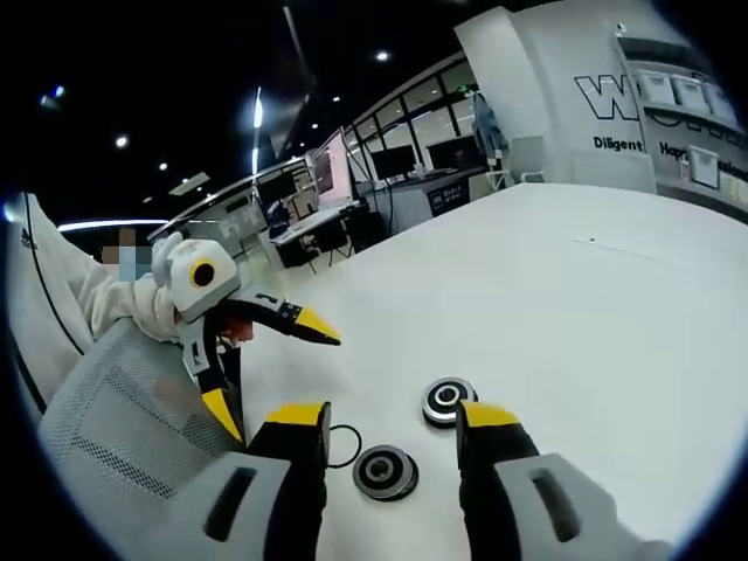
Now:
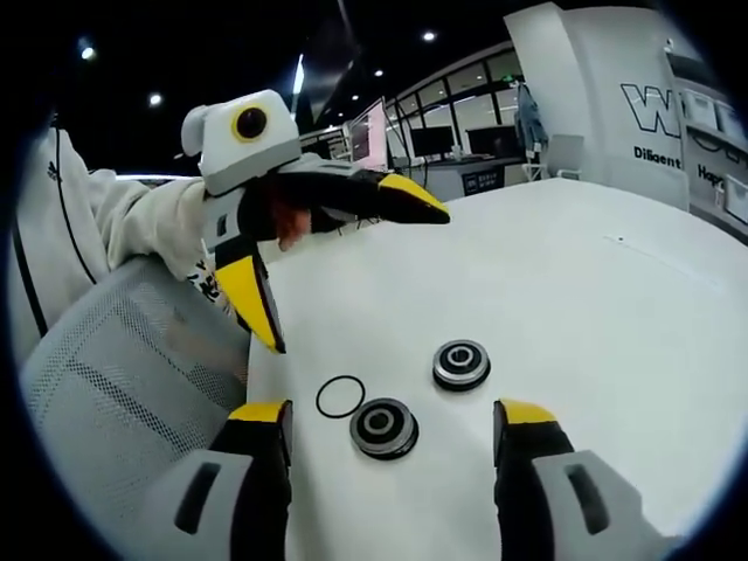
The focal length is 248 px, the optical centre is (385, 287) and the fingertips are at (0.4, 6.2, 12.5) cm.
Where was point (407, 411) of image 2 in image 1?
[404, 456]
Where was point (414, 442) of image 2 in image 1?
[415, 483]
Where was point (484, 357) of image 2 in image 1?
[470, 391]
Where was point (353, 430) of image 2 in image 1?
[356, 478]
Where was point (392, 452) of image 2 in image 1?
[395, 495]
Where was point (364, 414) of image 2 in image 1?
[364, 462]
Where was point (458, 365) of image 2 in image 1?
[446, 404]
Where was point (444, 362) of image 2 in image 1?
[433, 403]
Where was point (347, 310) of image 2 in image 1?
[333, 355]
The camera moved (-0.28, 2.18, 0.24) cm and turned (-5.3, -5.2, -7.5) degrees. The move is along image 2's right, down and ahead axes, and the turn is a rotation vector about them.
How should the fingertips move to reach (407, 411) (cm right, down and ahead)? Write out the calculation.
In image 1: (404, 456)
Lens distortion: too large to triangulate
Depth ≈ 14.4 cm
Right of the camera ≈ 1.4 cm
Down from the camera ≈ 8.0 cm
Offset = (right, down, depth) − fingertips = (1.4, 8.0, 14.4) − (0.4, 6.2, 12.5) = (1.0, 1.8, 1.9) cm
Between the fingers? no
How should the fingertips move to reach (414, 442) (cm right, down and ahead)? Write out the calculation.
In image 1: (415, 483)
Lens distortion: too large to triangulate
Depth ≈ 13.5 cm
Right of the camera ≈ 1.8 cm
Down from the camera ≈ 9.8 cm
Offset = (right, down, depth) − fingertips = (1.8, 9.8, 13.5) − (0.4, 6.2, 12.5) = (1.4, 3.6, 1.0) cm
Between the fingers? no
